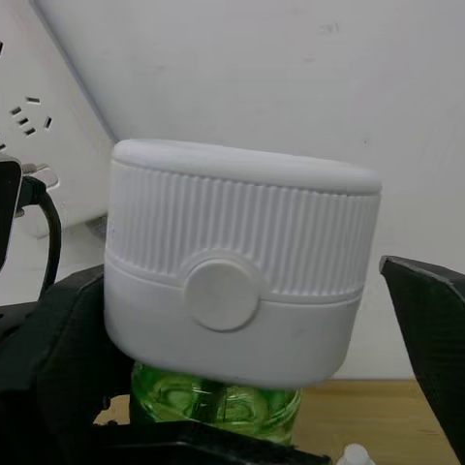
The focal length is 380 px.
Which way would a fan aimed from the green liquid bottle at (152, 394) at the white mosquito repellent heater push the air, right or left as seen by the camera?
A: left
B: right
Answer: B
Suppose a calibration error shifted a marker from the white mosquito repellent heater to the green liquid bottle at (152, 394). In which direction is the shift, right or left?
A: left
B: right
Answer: A
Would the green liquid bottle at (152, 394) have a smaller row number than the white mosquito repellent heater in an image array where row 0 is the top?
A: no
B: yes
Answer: A
